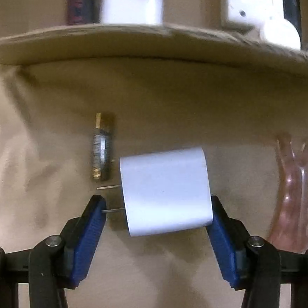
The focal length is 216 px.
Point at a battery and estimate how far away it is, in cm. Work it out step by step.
Position in the image: (102, 146)
Edges: (100, 182), (105, 112)
Apparent size = sqrt((105 - 100)^2 + (182 - 112)^2) = 70 px
Real size ≈ 4.5 cm
Distance = focal length * real size / apparent size = 216 * 4.5 / 70 = 13.9 cm
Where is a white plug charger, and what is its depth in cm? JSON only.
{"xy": [164, 192], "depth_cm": 9.8}
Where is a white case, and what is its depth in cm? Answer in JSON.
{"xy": [132, 4], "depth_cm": 12.0}
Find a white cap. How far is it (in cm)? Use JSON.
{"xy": [280, 33], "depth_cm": 9.5}
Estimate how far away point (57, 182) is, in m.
0.13
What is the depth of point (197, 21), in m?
0.13
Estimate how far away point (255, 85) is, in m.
0.14
